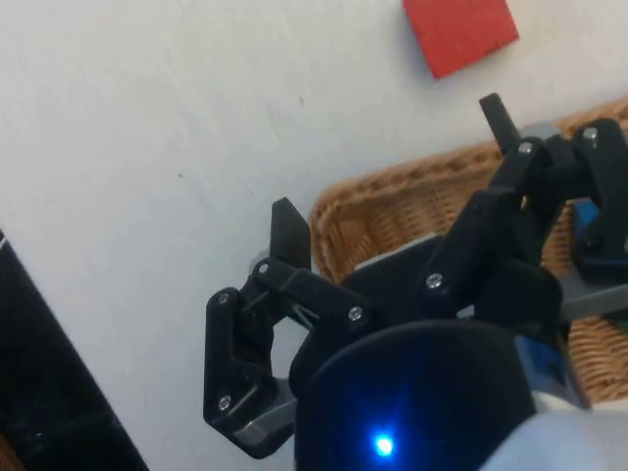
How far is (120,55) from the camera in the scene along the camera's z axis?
42.6 cm

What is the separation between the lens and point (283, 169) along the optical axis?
1.436 feet

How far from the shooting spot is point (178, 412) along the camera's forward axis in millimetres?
562

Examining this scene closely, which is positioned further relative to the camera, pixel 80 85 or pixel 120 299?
pixel 120 299

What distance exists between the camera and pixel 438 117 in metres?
0.400

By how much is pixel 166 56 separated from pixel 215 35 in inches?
1.57

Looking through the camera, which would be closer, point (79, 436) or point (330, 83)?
point (330, 83)

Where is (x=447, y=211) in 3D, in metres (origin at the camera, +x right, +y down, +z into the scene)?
(0.091, -0.024, 0.414)

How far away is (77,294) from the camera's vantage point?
526 millimetres

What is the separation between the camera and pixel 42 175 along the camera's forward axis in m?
0.480

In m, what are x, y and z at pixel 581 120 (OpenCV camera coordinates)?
(0.144, -0.068, 0.326)

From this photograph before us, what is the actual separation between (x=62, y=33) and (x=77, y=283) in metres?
0.206

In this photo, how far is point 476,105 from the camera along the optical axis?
392 mm

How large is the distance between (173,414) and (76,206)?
21.5cm

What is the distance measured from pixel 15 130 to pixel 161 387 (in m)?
0.253

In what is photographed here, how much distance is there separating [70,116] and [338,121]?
8.04 inches

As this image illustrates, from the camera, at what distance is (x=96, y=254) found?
19.80 inches

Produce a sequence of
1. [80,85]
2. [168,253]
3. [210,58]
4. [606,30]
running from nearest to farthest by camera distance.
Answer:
[606,30], [210,58], [80,85], [168,253]

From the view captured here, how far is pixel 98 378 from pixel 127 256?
140mm

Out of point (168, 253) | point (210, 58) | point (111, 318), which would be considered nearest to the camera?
point (210, 58)

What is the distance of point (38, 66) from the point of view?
0.441 m

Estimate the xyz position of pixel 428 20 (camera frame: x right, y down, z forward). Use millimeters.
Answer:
(62, -124, 330)

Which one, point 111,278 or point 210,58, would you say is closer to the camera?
point 210,58
